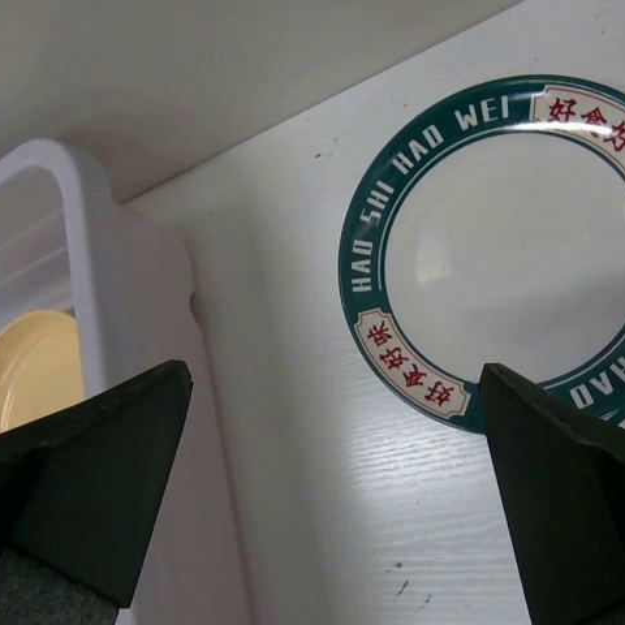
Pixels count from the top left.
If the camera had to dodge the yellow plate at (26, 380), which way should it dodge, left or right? Right
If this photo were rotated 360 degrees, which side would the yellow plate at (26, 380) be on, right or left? Left
